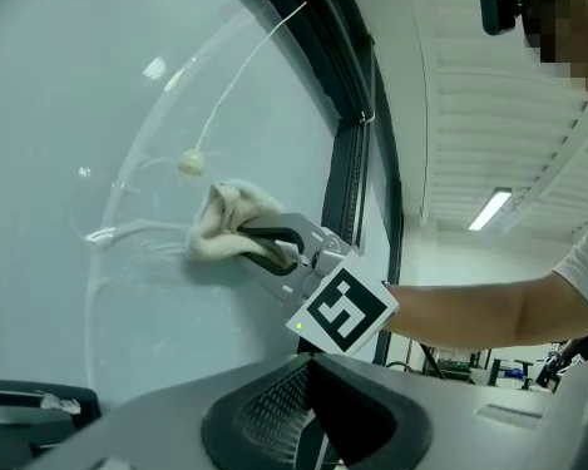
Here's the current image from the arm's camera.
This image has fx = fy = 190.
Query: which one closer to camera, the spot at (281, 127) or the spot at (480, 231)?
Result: the spot at (281, 127)
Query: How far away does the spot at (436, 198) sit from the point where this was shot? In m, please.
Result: 2.335 m
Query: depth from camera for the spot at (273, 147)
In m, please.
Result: 0.341 m
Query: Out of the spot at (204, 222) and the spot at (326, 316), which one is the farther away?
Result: the spot at (204, 222)
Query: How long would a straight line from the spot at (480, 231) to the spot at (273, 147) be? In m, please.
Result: 3.755 m
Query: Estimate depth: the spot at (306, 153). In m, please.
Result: 0.434 m
